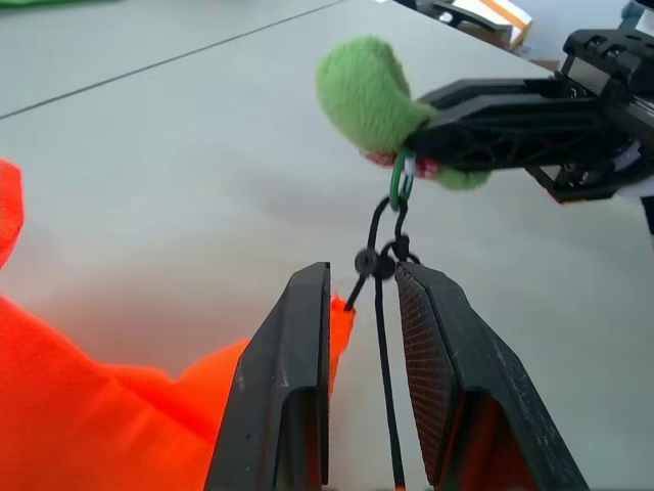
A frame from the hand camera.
Prompt: is the camera less than 0.07 m away from the spot at pixel (478, 129)
A. No
B. Yes
Response: A.

Prompt: Which is closer to where the photo was taken from, the spot at pixel (119, 380) or the spot at pixel (431, 99)?
A. the spot at pixel (119, 380)
B. the spot at pixel (431, 99)
Response: A.

Prompt: How far into the scene is the spot at pixel (134, 429), counting from the camera?
A. 0.166 m
B. 0.114 m
Response: B.

